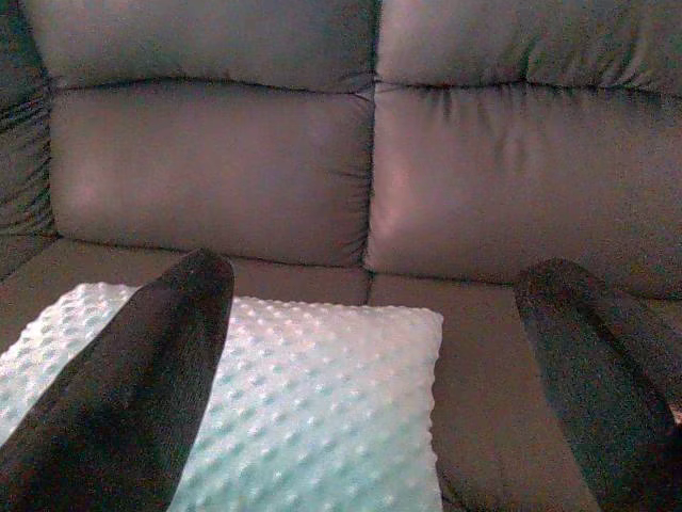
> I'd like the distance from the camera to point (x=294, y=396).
~0.342 m
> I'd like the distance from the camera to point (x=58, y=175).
~0.694 m
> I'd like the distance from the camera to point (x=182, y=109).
~0.625 m
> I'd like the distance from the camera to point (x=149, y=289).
~0.077 m
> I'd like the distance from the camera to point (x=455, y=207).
~0.571 m
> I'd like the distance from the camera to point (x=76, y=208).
~0.685 m
